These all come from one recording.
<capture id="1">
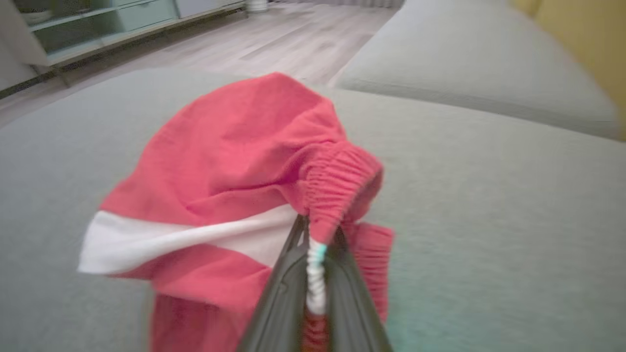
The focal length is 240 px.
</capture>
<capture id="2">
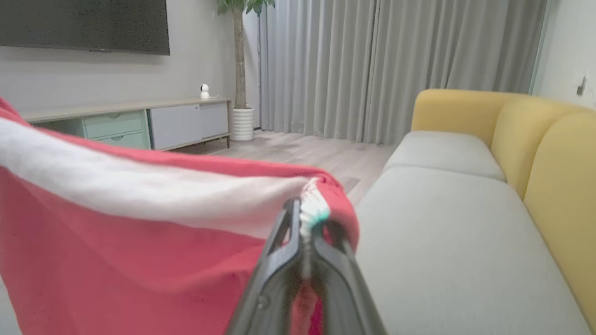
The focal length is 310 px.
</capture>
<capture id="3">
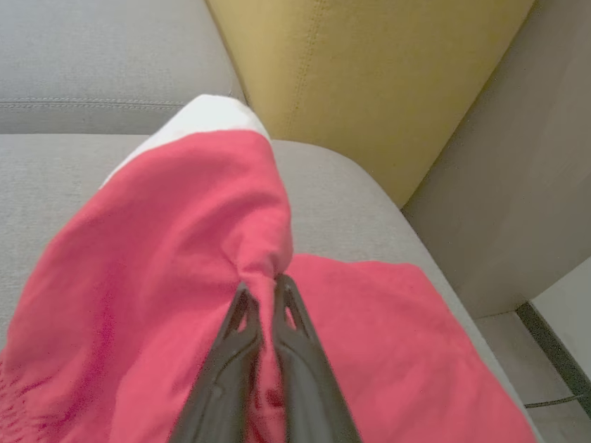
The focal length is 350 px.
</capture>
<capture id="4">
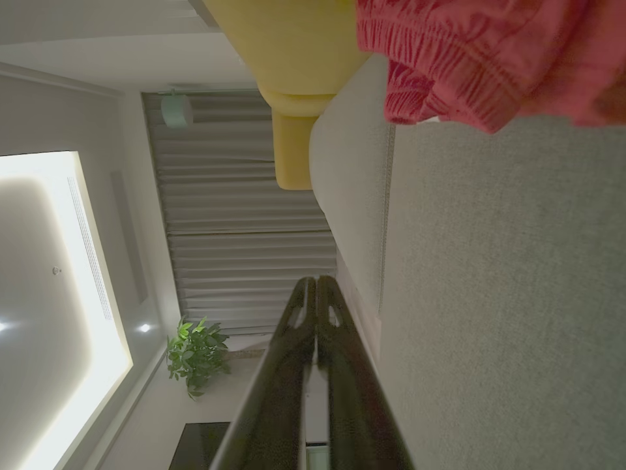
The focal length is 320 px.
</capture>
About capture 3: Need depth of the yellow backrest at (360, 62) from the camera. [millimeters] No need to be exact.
437 mm

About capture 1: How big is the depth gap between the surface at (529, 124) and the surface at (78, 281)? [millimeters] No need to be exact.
117 mm

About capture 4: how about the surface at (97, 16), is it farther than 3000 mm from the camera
nope

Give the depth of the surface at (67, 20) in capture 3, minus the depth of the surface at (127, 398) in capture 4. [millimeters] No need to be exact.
-2589 mm

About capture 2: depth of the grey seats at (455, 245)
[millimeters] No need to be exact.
750 mm

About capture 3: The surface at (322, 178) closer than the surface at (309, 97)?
yep

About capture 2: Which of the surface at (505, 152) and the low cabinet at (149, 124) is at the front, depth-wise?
the surface at (505, 152)

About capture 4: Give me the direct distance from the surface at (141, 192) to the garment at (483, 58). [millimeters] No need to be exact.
3983 mm

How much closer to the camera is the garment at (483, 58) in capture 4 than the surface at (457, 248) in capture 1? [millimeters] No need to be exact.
47 mm

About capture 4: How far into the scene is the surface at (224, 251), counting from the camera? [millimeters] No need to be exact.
3967 mm

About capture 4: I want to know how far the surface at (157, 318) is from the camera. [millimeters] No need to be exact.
3958 mm

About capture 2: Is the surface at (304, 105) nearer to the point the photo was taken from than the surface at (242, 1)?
nope

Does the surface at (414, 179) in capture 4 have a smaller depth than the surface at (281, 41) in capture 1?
yep

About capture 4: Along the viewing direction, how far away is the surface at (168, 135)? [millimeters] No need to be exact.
3555 mm

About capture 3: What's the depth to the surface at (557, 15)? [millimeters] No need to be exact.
444 mm

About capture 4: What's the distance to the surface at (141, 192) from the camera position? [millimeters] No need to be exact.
3568 mm

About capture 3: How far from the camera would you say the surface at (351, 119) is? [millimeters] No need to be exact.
489 mm

